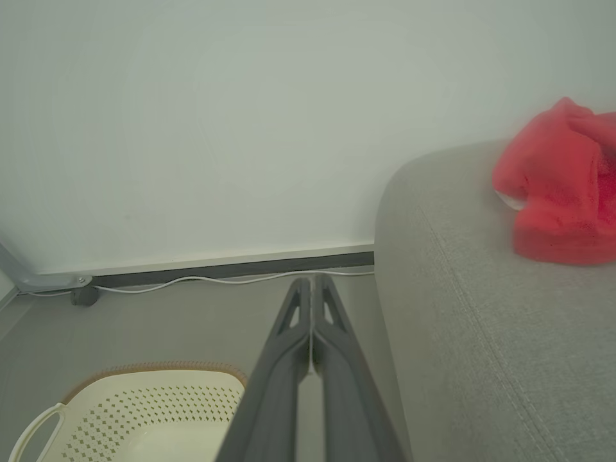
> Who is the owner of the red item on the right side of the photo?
The photo cannot show that
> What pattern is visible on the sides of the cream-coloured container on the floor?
Rows of small holes
> i need the depth for the seat at (538, 359)
(Unit: inches)
7.8
> Point (233, 304) — depth, in inches?
30.4
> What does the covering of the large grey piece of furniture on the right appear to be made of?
Woven fabric
